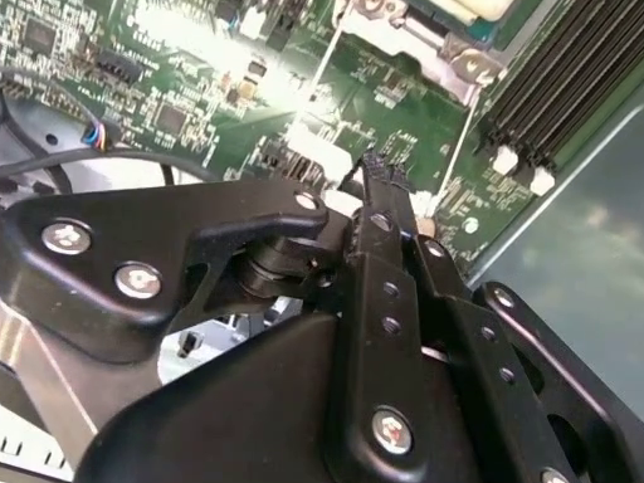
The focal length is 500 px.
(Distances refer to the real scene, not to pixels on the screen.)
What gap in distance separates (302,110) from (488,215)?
10.3cm

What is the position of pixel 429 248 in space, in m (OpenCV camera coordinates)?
(0.029, 0.002, 0.133)

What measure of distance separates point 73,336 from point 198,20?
0.520 feet

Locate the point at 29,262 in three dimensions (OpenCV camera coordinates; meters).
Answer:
(-0.038, 0.003, 0.065)

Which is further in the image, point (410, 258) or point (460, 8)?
point (460, 8)

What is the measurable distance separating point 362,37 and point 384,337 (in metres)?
0.141

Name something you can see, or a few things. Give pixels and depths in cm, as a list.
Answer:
- cpu cover [421,34]: 18.3 cm

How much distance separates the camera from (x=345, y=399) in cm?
6.6

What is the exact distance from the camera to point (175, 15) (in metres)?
0.191

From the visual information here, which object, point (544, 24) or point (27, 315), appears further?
point (544, 24)

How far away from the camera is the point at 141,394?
68 millimetres

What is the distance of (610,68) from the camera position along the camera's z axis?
0.192m

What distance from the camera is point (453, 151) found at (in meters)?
0.219

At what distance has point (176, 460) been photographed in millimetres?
55

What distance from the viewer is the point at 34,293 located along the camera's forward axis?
0.219 feet

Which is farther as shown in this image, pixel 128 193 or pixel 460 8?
pixel 460 8

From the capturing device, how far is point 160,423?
0.058 metres
